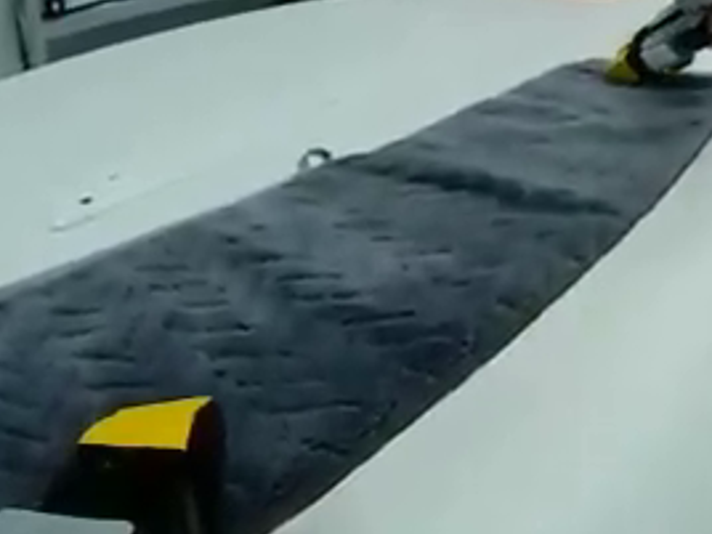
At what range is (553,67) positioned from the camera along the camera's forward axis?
53.7 centimetres

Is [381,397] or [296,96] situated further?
[296,96]

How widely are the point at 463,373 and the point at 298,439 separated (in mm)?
66

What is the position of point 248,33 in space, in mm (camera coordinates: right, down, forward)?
(-180, -345, 806)

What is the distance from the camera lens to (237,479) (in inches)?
6.63

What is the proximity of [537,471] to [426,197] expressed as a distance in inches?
6.86

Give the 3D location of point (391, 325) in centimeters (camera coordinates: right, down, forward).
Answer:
(1.3, 2.3, 22.1)

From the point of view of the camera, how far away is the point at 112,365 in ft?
0.690

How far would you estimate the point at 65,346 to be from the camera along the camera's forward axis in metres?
0.219

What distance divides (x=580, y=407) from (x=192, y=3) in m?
2.698

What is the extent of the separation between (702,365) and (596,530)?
0.283ft

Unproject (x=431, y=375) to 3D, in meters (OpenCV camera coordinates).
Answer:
(0.026, 0.040, 0.201)

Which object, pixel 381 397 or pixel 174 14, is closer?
pixel 381 397

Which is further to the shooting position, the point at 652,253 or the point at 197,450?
the point at 652,253

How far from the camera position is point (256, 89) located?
54.3 cm

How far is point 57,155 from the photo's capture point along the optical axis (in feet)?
1.437

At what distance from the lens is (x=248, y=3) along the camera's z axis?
2.613 m

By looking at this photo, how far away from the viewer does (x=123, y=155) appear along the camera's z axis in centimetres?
42.2

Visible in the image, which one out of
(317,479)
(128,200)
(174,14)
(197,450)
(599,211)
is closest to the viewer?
(197,450)

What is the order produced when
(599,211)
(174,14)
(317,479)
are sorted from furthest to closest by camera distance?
(174,14), (599,211), (317,479)

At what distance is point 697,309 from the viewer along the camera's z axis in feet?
0.693

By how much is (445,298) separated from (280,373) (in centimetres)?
7.5

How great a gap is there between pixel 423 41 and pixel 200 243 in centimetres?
49.7
